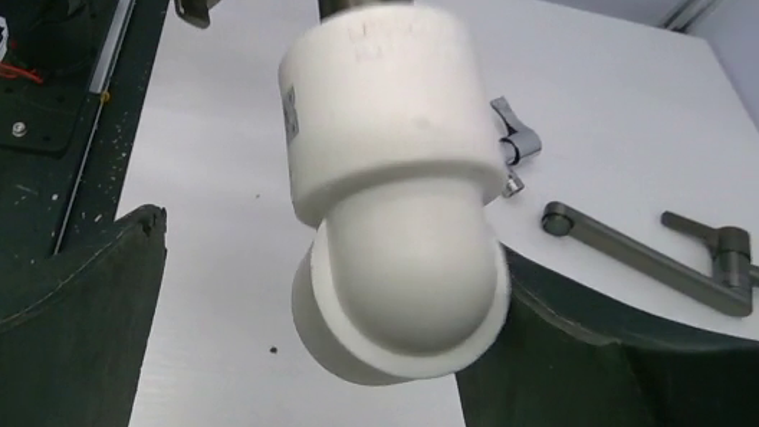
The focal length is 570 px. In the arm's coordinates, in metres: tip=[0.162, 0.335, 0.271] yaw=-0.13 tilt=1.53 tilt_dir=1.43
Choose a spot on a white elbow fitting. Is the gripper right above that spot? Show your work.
White elbow fitting: pixel (396, 163)
Where the gripper would land: (296, 222)
Gap right in the picture ≈ -0.002 m
Gap up in the picture ≈ -0.030 m, after correcting for the viewing angle (in raw pixels, the point is above the landing spot)
Picture right, in the arm's axes = (cos(yaw), sin(yaw)) = (cos(-0.13), sin(-0.13)) = (0.992, -0.130)
Picture up, in the arm's axes = (-sin(yaw), cos(yaw)) = (0.130, 0.992)
Move = gap right × picture right + gap up × picture up = -0.002 × (0.992, -0.130) + (-0.030) × (0.130, 0.992) = (-0.006, -0.029) m
New position = tip + move = (0.162, 0.335) + (-0.006, -0.029) = (0.156, 0.306) m
Length of the move = √((-0.006)² + (-0.029)²) = 0.030 m
Lined up (within 0.02 m)? 0.030 ≥ 0.02, so no
